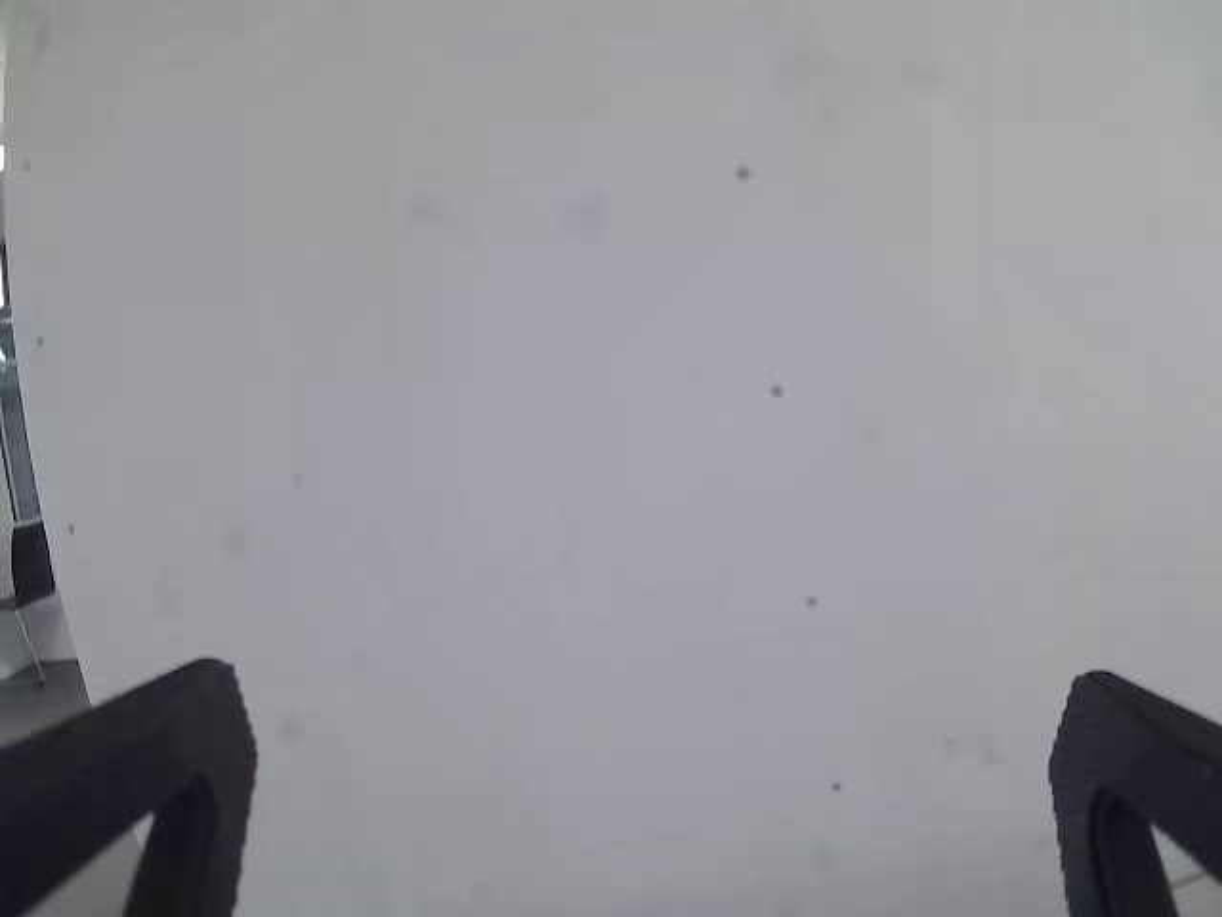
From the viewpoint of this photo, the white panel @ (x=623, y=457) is 47.7 centimeters away.
